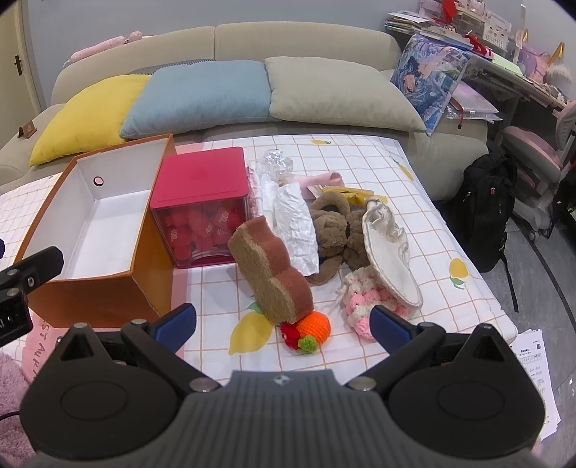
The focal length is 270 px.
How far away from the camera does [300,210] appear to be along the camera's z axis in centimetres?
33.8

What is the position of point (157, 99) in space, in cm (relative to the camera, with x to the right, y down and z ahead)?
(-35.3, -39.8, 60.8)

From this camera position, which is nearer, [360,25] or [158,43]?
[158,43]

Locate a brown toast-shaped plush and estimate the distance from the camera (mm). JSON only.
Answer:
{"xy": [270, 266], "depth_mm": 275}

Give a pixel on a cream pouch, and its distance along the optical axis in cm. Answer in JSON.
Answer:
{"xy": [389, 256], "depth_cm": 31.5}

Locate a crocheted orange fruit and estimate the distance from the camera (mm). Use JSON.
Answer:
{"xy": [313, 326], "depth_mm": 282}

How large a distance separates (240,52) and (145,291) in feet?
4.06

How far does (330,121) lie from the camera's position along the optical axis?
651mm

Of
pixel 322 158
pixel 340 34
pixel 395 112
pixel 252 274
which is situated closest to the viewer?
pixel 252 274

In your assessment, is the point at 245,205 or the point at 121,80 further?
the point at 121,80

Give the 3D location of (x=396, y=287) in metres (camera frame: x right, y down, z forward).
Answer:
(0.122, 0.048, 0.274)

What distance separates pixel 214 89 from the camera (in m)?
0.63

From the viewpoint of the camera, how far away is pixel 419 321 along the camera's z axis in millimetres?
319

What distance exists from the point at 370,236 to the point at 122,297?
288mm

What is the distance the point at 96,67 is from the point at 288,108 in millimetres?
1205

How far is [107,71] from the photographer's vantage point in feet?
3.11

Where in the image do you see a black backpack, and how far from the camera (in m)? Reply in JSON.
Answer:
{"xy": [490, 212], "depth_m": 0.727}

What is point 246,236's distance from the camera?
281mm

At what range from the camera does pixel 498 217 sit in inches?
29.04

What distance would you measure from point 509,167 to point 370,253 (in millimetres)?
932

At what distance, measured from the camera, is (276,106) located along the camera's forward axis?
62.0cm
